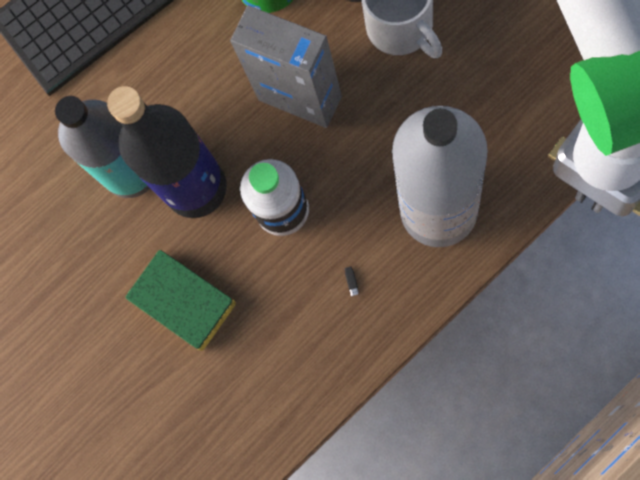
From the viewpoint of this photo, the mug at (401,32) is 1.22 m away.
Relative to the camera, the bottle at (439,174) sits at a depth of 0.98 m.
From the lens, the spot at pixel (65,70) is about 1.31 m away.
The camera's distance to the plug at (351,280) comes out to 1.23 m.
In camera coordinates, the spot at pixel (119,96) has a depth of 0.99 m.
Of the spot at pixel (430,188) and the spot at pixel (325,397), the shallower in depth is the spot at pixel (430,188).
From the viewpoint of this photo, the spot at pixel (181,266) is 1.23 m away.
